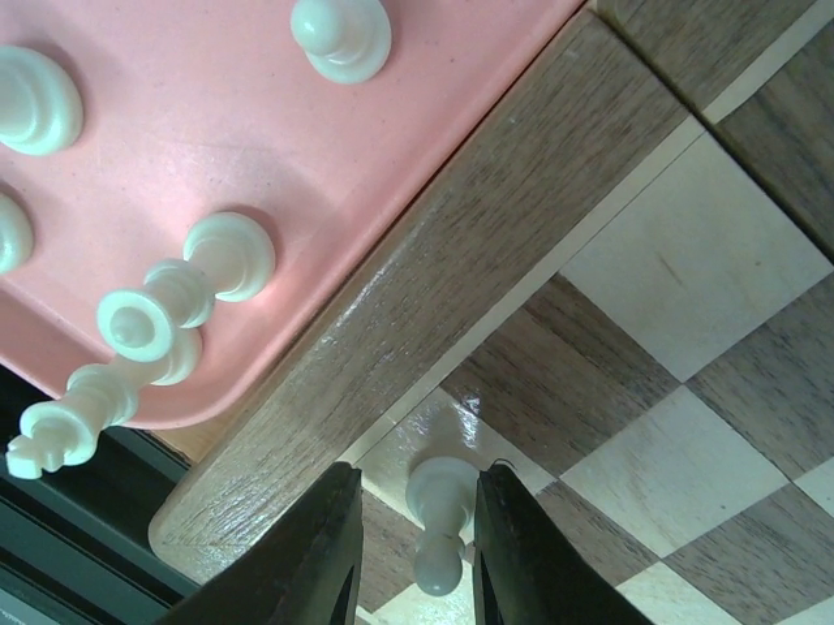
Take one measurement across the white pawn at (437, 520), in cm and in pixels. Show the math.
Actual size ≈ 2.4 cm
Endpoints: (428, 592), (445, 458)
Size in the image = √((445 − 428)² + (592 − 458)²) = 135 px
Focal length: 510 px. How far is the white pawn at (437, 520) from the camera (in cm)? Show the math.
Depth = focal length × actual size / size in the image = 510 × 2.4 / 135 = 9.1 cm
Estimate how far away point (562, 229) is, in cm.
8.0
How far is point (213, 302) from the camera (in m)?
0.090
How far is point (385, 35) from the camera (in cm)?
8.8
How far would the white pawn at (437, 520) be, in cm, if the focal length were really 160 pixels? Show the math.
Depth = focal length × actual size / size in the image = 160 × 2.4 / 135 = 2.8 cm
